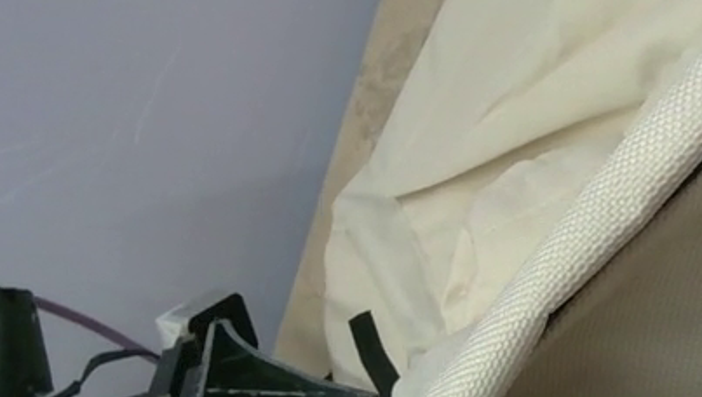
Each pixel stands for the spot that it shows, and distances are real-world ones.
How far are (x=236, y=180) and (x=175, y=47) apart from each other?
0.096 meters

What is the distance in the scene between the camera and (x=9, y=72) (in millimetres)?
471

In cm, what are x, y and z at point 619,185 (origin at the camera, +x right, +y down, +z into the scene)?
(3.8, -0.2, 10.4)

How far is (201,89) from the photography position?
52.2 cm

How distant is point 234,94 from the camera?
533 mm

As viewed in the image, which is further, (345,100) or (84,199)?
(345,100)

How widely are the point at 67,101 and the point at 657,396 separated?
425 mm

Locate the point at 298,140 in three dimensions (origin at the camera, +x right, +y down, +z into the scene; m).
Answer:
(-0.036, -0.041, 0.557)

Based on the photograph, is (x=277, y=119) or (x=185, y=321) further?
(x=277, y=119)

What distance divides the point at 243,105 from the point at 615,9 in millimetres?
306

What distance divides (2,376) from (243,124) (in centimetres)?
24.1

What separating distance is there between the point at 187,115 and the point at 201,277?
4.44 inches

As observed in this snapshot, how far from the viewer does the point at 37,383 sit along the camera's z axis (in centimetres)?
36.7

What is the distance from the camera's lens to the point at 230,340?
373 millimetres

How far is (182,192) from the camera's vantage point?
1.731ft

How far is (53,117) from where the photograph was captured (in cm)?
48.5

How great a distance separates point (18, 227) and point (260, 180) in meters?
0.157

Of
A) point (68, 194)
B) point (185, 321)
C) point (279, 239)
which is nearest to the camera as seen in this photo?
point (185, 321)

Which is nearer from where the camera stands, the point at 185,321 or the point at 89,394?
the point at 185,321

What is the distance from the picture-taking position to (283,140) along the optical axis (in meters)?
0.552

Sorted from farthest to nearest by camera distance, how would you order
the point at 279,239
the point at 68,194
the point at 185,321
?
the point at 279,239 → the point at 68,194 → the point at 185,321

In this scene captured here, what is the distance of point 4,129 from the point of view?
475mm

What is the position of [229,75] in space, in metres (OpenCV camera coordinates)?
(-0.081, -0.082, 0.529)
